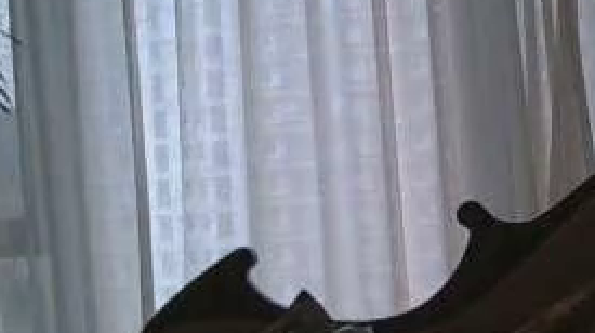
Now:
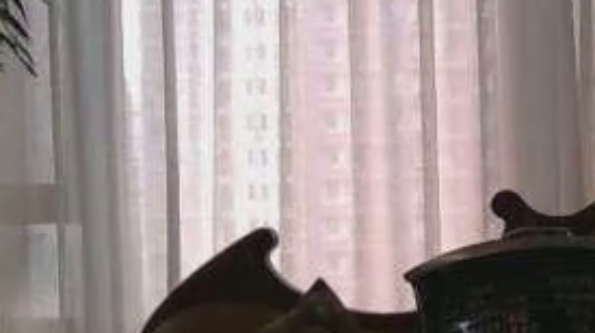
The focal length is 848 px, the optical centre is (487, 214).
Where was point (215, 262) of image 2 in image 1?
[199, 281]
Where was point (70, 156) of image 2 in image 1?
[38, 189]
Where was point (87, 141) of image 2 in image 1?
[55, 174]
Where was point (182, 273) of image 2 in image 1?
[158, 296]
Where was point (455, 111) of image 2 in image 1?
[413, 130]
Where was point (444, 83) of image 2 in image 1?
[402, 104]
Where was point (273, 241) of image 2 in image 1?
[253, 258]
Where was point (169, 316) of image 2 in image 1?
out of view
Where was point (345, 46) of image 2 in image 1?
[305, 73]
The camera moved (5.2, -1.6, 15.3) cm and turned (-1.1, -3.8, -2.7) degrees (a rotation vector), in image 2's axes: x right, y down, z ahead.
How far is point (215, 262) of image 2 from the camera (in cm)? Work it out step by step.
In image 1: (199, 281)
Lens distortion: small
With the camera's turn undone = (199, 281) rotated by (1.1, 3.8, 2.7) degrees = (258, 251)
Disparity in x = 258 − 215 = 43 px
Pixels from centre = 258 − 487 = -229 px
Depth = (focal length × move right − pixels from centre × move ahead) / disparity = (848 × 5.2 − (-229) × 15.3) / 43 = (4409.6 − (-3503.7)) / 43 = 7913.3 / 43 = 184.0 cm
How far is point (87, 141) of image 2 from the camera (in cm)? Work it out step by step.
In image 1: (55, 174)
Lens distortion: small
With the camera's turn undone = (55, 174) rotated by (1.1, 3.8, 2.7) degrees = (126, 141)
Disparity in x = 126 − 87 = 39 px
Pixels from centre = 126 − 487 = -361 px
Depth = (focal length × move right − pixels from centre × move ahead) / disparity = (848 × 5.2 − (-361) × 15.3) / 39 = (4409.6 − (-5523.3)) / 39 = 9932.9 / 39 = 254.7 cm
